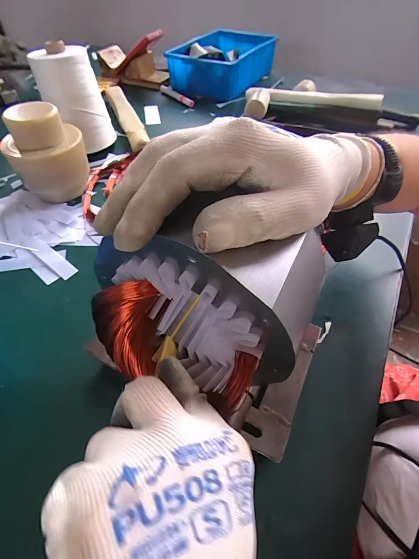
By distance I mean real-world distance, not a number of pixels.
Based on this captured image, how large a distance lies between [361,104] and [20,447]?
2.731ft

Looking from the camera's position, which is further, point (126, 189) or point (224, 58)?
point (224, 58)

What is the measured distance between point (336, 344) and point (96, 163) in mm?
512

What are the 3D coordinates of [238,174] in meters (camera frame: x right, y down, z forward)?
(0.014, -0.051, 0.147)

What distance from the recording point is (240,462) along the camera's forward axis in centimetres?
13.1

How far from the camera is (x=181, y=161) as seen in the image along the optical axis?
137mm

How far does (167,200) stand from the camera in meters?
0.14

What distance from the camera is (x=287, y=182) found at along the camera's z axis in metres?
0.15

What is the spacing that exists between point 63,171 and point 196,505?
48.1 cm

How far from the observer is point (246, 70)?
34.68 inches

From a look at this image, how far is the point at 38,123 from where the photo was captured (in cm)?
41.9

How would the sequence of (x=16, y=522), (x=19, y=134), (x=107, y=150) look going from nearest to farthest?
(x=16, y=522)
(x=19, y=134)
(x=107, y=150)

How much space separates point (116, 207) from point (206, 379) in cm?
13.7

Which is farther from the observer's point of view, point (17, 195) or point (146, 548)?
point (17, 195)

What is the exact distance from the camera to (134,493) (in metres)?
0.11

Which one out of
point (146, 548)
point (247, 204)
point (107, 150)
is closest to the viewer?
point (146, 548)

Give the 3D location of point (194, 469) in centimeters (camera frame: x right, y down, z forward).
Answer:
(-0.6, 7.5, 11.8)

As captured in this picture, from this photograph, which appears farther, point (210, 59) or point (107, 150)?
point (210, 59)

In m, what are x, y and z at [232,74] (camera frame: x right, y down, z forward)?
(0.066, -0.590, 0.868)

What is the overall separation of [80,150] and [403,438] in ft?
1.91

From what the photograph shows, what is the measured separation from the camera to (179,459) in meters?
0.12

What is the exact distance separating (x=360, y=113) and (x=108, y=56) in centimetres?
73.0

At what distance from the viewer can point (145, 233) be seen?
14.3 centimetres
